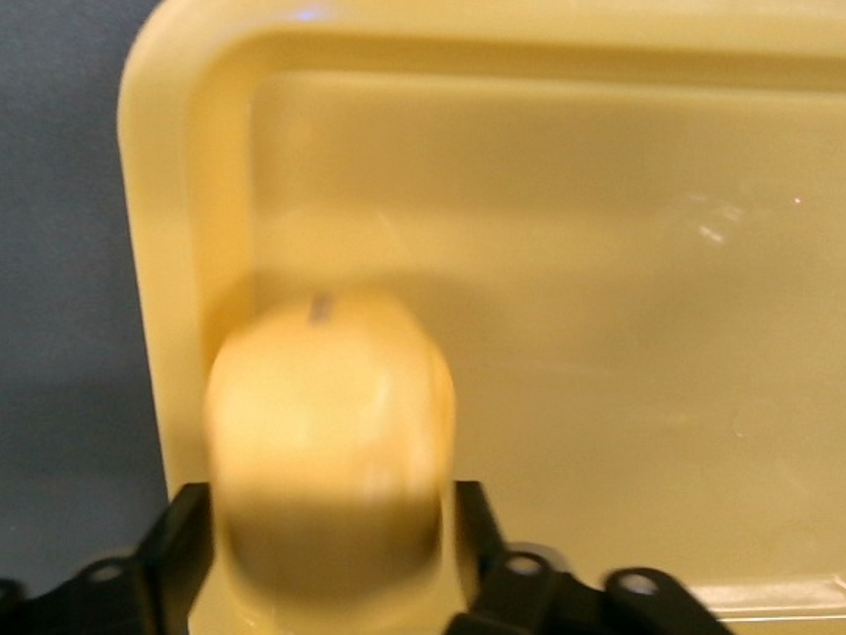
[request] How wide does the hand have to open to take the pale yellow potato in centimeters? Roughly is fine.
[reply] 5 centimetres.
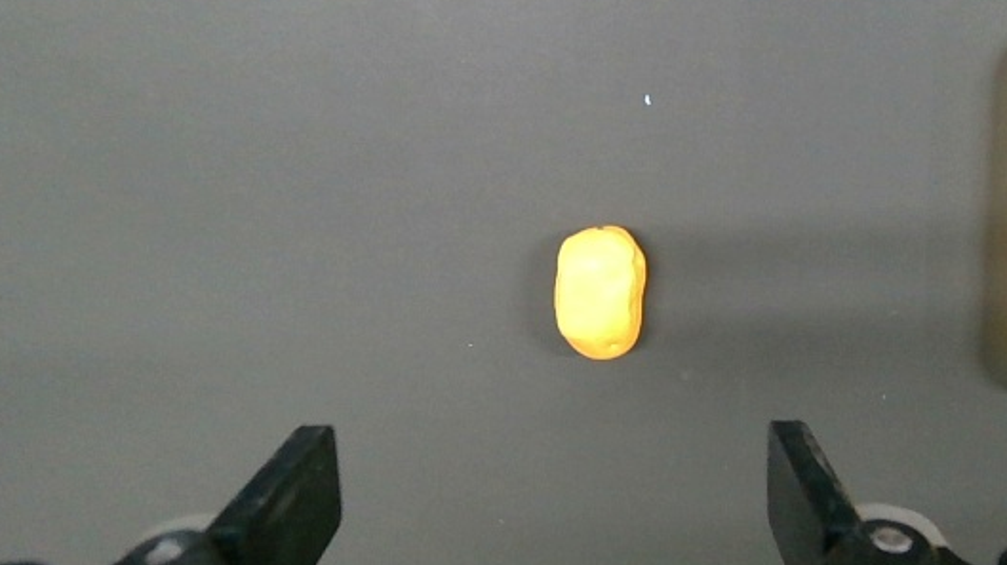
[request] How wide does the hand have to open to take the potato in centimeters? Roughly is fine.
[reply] 6 centimetres.
